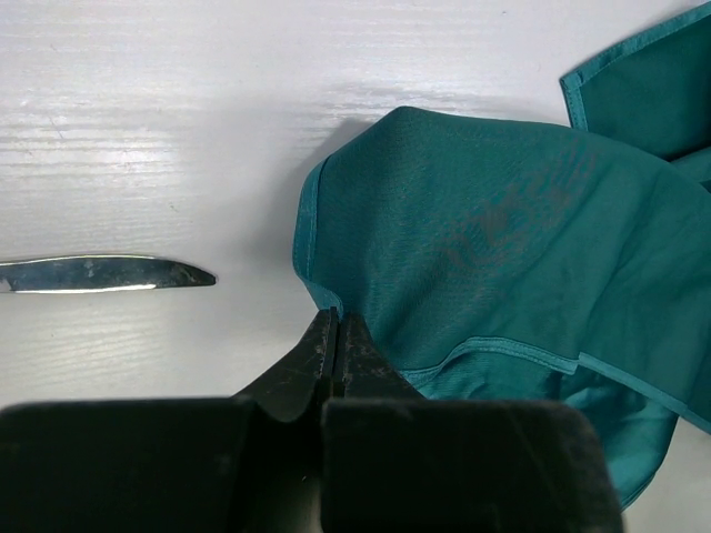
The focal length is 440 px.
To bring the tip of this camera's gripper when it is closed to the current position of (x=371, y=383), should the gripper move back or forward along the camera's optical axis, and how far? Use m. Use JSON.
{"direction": "back", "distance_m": 0.066}

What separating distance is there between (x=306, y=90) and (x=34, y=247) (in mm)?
134

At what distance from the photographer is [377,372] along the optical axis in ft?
0.29

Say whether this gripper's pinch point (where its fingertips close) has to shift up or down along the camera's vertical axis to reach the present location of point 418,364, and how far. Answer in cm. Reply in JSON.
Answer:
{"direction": "down", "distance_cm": 2.8}

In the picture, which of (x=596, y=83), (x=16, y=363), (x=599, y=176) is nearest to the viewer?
(x=16, y=363)

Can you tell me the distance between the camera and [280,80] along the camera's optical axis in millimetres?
192

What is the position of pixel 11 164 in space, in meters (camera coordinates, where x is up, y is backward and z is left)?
(0.043, -0.171, 0.138)

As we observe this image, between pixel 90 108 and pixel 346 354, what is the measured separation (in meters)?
0.15

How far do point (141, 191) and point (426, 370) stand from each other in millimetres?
154

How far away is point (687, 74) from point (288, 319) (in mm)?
269

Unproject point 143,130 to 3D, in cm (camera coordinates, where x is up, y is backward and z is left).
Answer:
(6.0, -18.1, 9.0)

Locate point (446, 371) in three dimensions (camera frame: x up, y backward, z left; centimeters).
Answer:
(-5.6, -24.5, -4.9)

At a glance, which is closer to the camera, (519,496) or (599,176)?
(519,496)

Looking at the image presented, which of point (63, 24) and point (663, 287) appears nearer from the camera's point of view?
point (63, 24)

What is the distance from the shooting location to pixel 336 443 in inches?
1.25

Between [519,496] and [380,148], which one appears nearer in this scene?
[519,496]

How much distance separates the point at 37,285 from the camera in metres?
0.18

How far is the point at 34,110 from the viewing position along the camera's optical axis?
16.8cm

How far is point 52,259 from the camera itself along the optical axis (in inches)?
7.21

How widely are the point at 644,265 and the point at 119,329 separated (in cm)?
29.8

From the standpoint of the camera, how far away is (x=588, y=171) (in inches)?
8.37

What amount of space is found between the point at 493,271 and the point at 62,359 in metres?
0.20

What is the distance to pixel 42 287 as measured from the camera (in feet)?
0.61

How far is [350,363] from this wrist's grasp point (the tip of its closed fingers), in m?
0.06

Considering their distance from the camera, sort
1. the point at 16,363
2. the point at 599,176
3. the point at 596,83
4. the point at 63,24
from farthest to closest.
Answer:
1. the point at 596,83
2. the point at 599,176
3. the point at 16,363
4. the point at 63,24

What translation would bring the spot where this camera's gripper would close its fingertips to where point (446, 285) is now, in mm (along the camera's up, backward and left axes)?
(10, -50, -46)

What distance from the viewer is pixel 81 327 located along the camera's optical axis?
0.19 metres
